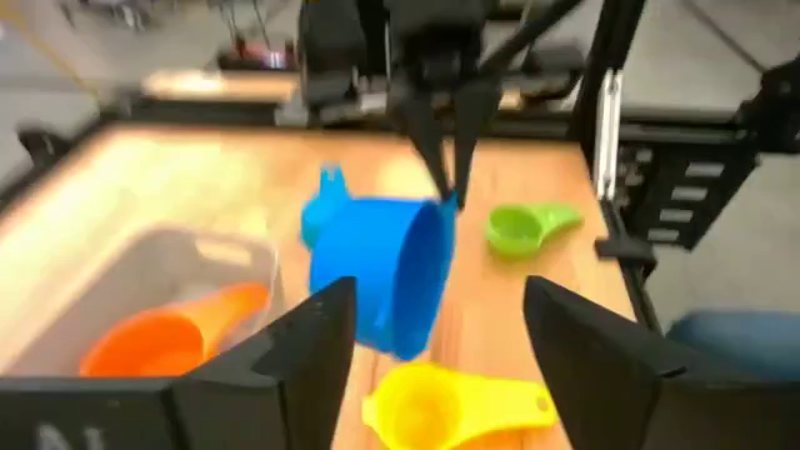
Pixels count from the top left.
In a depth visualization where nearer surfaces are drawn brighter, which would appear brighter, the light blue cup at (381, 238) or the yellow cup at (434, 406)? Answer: the light blue cup
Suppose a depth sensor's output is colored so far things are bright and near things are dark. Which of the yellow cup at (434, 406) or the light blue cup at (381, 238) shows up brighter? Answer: the yellow cup
